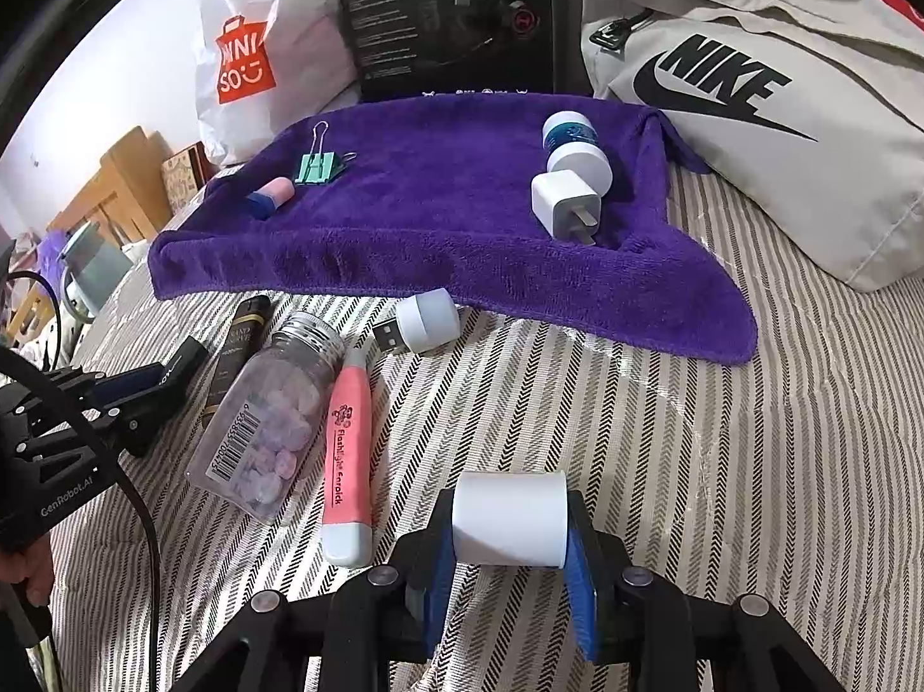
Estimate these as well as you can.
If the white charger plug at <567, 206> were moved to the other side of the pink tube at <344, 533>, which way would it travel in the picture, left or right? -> left
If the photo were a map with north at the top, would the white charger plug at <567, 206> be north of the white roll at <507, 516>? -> yes
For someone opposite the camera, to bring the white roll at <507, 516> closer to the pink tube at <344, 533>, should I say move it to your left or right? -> right
